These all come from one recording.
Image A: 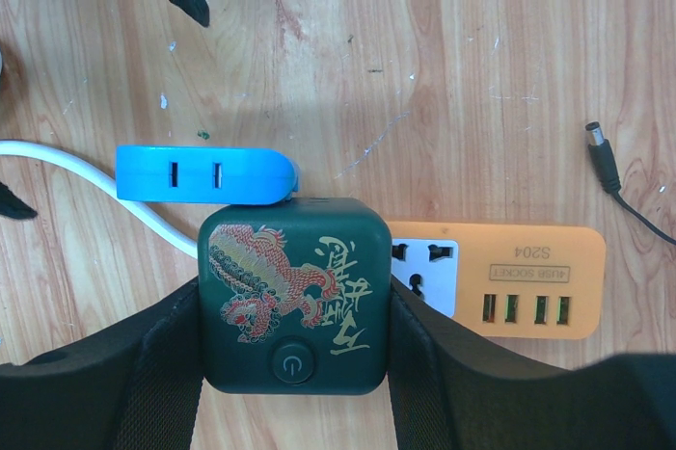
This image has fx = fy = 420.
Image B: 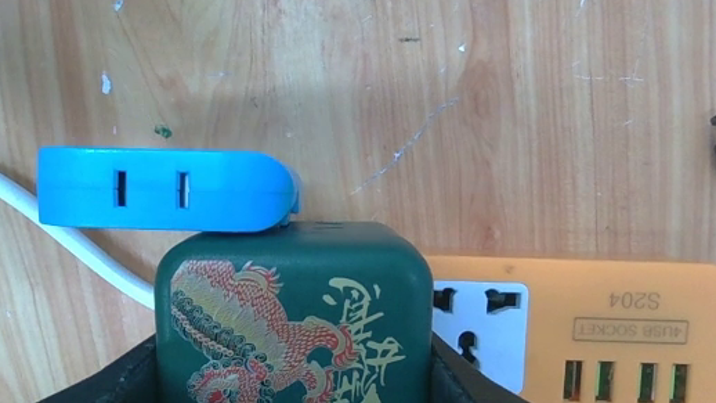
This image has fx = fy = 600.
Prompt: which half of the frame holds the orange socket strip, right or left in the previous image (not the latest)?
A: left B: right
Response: B

